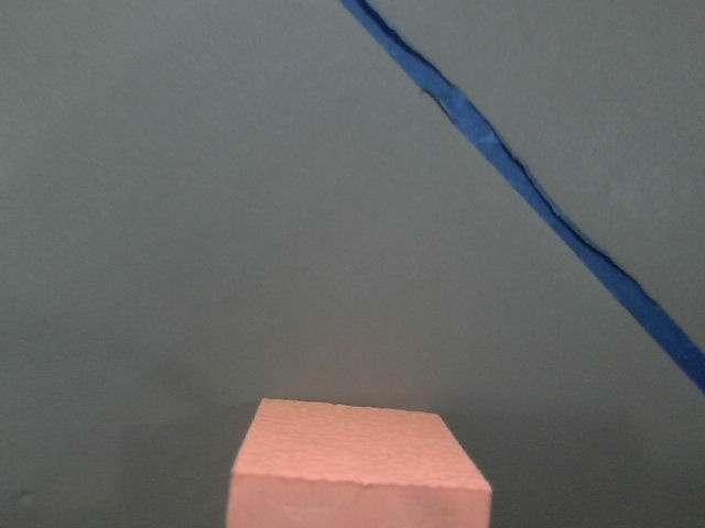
true distance pixel column 435, row 74 to pixel column 340, row 501 (mm):
138
pixel column 340, row 501 observed depth (mm):
115
viewer distance to pixel column 485, row 58 (mm):
178
pixel column 427, row 464 distance from viewpoint (mm):
130
pixel column 519, row 21 depth value (mm):
178
